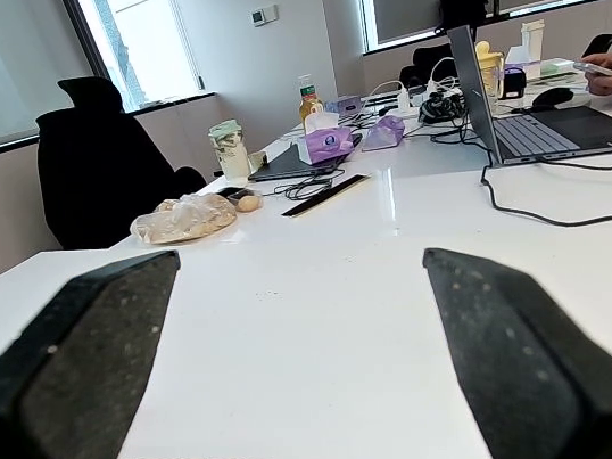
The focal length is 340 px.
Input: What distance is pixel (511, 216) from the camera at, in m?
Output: ~0.40 m
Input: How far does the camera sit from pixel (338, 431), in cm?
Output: ~22 cm
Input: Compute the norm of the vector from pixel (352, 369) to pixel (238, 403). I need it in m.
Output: ~0.09 m
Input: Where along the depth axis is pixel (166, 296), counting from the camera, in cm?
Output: ~9 cm
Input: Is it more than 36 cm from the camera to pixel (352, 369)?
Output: no
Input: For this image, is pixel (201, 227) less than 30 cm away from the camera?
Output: no
